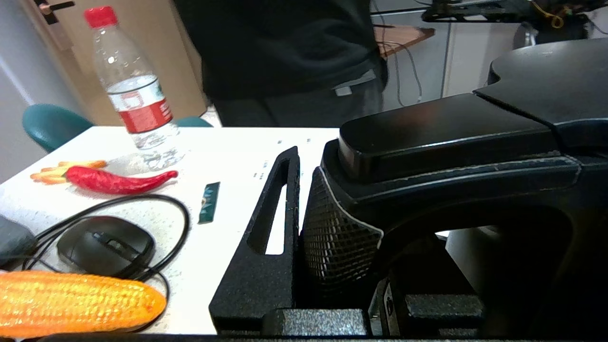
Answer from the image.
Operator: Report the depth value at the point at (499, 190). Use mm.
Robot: 64
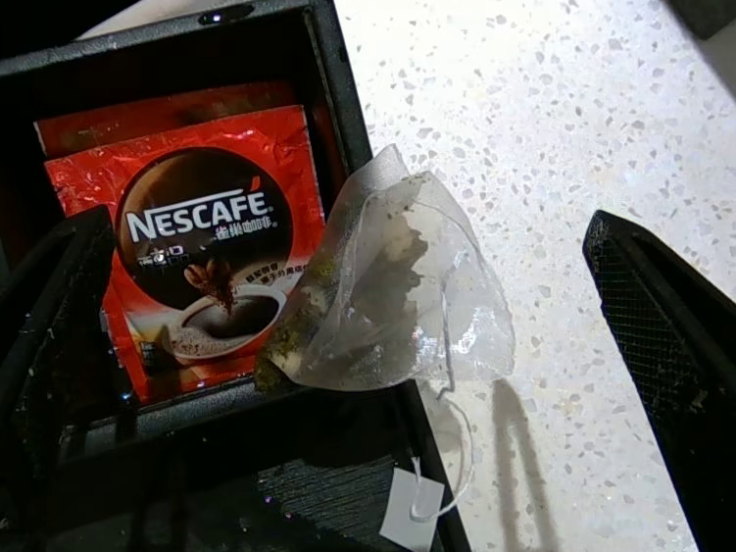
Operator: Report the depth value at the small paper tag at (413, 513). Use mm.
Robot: 191
